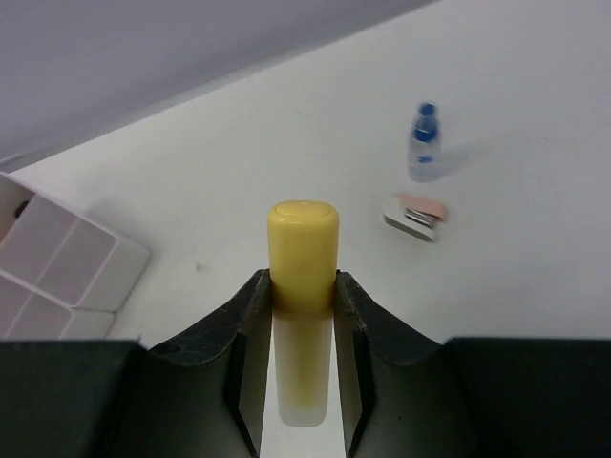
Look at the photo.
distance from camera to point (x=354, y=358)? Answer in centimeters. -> Point (x=354, y=358) sits about 7.6cm away.
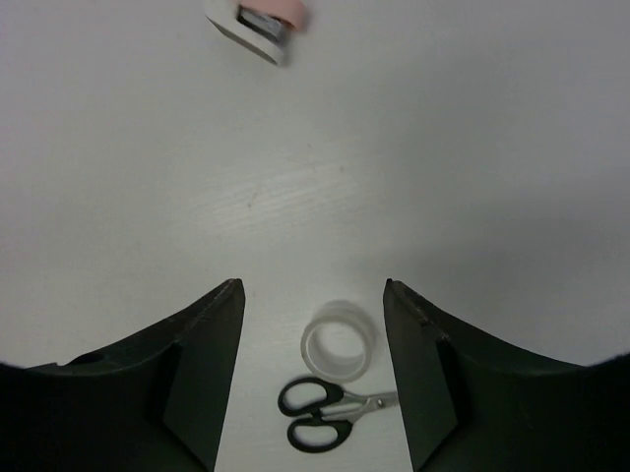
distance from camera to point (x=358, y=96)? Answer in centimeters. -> Point (x=358, y=96) sits about 27.1cm away.
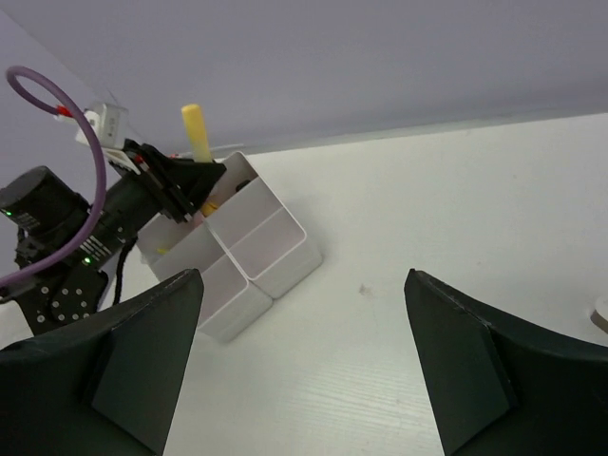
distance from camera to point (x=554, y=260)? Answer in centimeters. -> Point (x=554, y=260) sits about 40.9cm away.
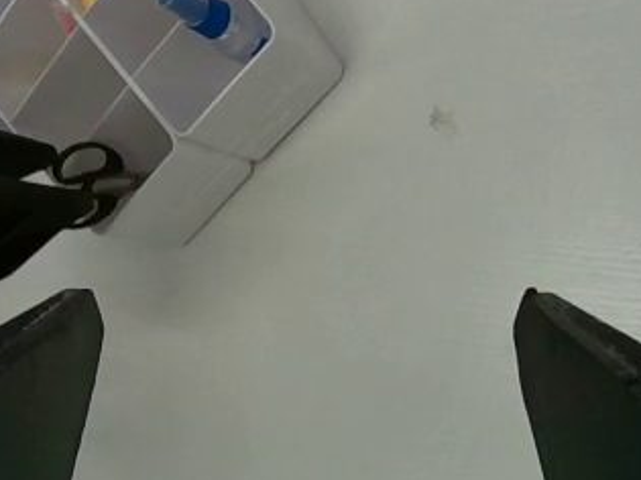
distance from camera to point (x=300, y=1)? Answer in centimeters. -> Point (x=300, y=1) sits about 54.0cm away.
